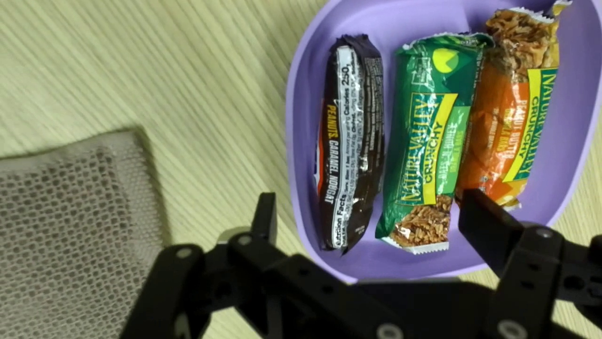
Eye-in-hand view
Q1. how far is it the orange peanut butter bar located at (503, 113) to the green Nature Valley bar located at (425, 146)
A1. about 4.8 centimeters

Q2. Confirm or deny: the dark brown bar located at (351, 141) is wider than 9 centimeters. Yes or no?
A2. no

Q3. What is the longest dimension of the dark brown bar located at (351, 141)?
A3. about 12.6 centimeters

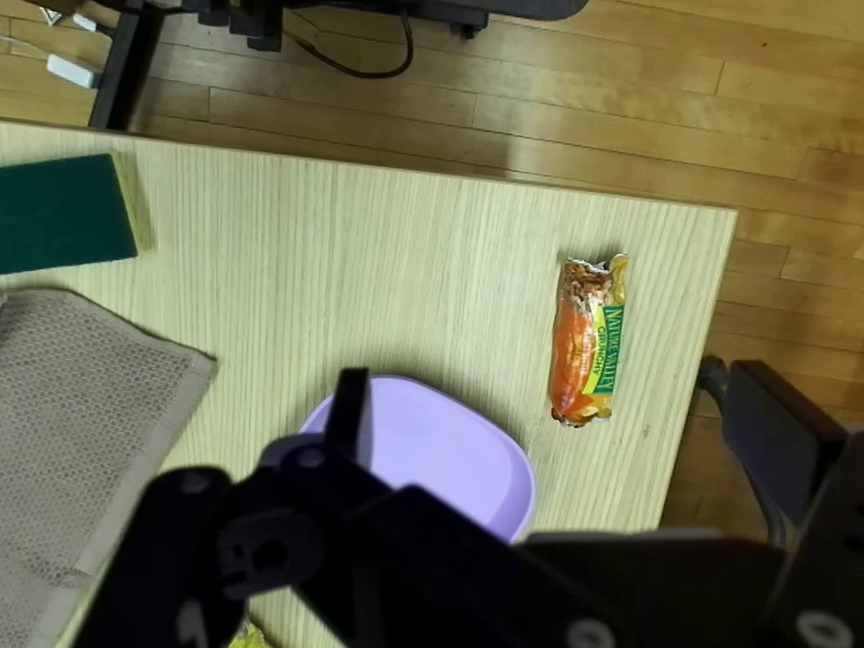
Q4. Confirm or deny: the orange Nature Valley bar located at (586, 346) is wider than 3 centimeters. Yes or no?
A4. yes

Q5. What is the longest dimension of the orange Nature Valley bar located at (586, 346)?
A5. about 12.2 centimeters

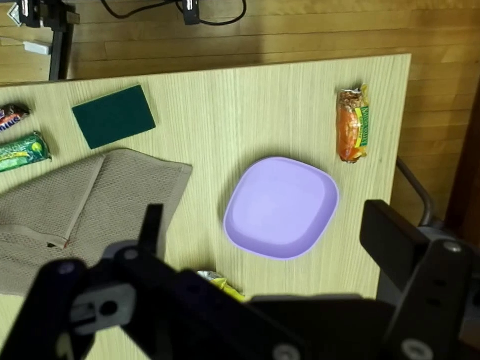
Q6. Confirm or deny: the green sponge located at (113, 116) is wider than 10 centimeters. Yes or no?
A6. no

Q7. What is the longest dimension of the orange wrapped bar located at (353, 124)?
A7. about 12.1 centimeters

